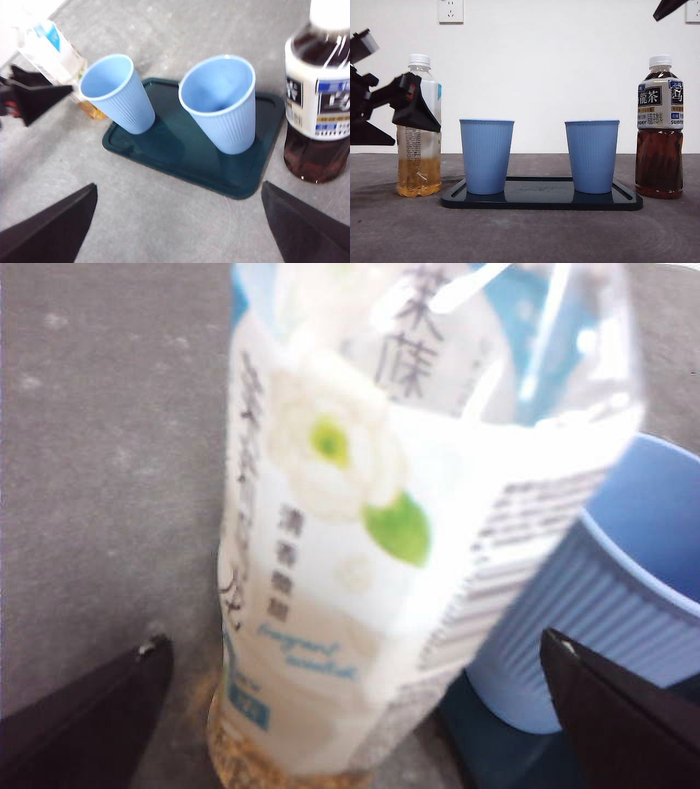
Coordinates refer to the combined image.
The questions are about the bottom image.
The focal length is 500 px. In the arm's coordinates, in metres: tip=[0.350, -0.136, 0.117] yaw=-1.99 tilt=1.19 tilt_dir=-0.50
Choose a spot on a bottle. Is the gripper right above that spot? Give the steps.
Bottle: at (361, 537)
Where the gripper would land: (315, 785)
Offset right in the picture ≈ -0.012 m (measured in the arm's xy plane; from this camera angle, the point appears right of the landing spot)
Offset up in the picture ≈ -0.021 m (measured in the arm's xy plane; from this camera angle, the point appears above the landing spot)
Picture right, in the arm's axes = (cos(yaw), sin(yaw)) = (cos(-1.99), sin(-1.99)) = (-0.407, -0.913)
Picture up, in the arm's axes = (-sin(yaw), cos(yaw)) = (0.913, -0.407)
Move = offset right × picture right + offset up × picture up = -0.012 × (-0.407, -0.913) + (-0.021) × (0.913, -0.407) = (-0.014, 0.020) m
New position = tip + move = (0.350, -0.136) + (-0.014, 0.020) = (0.336, -0.116) m
Length of the move = √((-0.014)² + 0.020²) = 0.024 m
Lined up (within 0.02 m)? 0.024 ≥ 0.02, so no
